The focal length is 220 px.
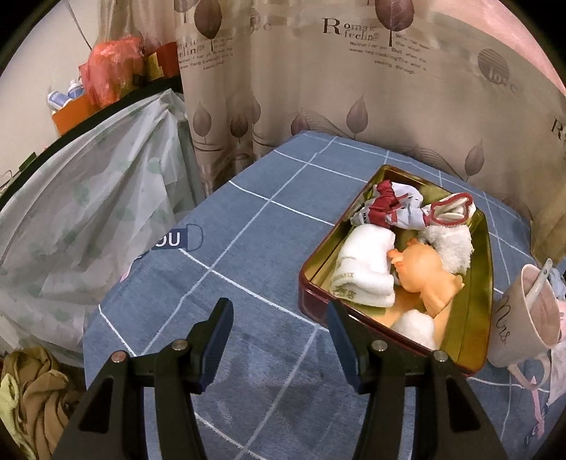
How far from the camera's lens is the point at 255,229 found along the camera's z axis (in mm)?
260

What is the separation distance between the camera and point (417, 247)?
17.8cm

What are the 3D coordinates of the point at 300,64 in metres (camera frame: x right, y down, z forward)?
(0.049, -0.397, 0.359)

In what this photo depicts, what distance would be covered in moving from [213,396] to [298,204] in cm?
24.6

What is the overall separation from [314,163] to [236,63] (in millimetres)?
376

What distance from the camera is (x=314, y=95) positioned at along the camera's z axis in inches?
16.23

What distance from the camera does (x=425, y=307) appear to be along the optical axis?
0.573 ft

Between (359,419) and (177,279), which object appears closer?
(359,419)

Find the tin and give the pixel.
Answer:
(482, 269)

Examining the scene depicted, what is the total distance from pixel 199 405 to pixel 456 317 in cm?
25.8

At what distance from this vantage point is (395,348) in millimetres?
69

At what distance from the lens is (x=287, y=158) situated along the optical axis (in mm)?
370

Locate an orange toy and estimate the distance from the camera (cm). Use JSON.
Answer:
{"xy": [425, 272], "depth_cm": 16.3}

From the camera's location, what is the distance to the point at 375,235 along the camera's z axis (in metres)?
0.195

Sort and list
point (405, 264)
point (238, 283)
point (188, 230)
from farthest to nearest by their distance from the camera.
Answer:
point (188, 230), point (238, 283), point (405, 264)

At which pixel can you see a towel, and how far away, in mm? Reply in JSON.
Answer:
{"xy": [367, 269], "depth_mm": 173}

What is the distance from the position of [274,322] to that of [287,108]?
0.492 metres

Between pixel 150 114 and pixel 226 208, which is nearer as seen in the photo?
pixel 226 208

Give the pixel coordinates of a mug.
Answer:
(527,318)

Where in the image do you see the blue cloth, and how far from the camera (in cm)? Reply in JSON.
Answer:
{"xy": [247, 254], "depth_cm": 23.7}

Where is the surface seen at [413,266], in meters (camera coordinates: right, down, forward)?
(0.122, 0.021, 0.169)

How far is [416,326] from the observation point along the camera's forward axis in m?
0.136
